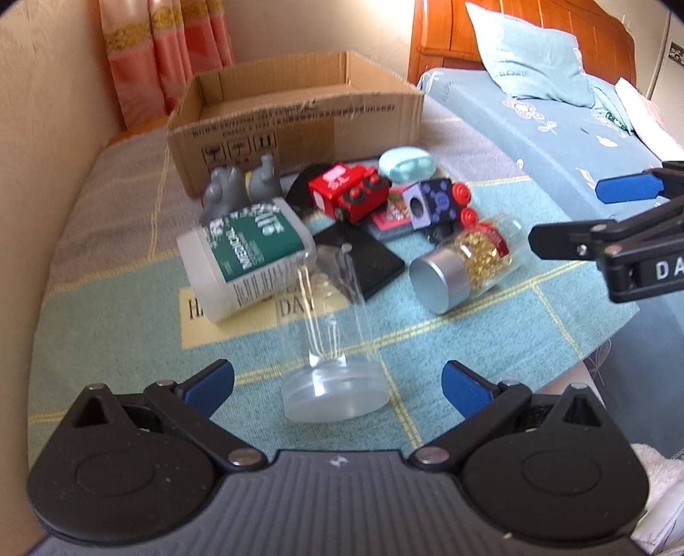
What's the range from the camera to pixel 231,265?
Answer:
18.5 centimetres
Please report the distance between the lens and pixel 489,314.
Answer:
21.2 centimetres
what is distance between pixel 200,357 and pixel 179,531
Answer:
17.1 centimetres
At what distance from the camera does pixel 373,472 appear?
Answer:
5.5 centimetres
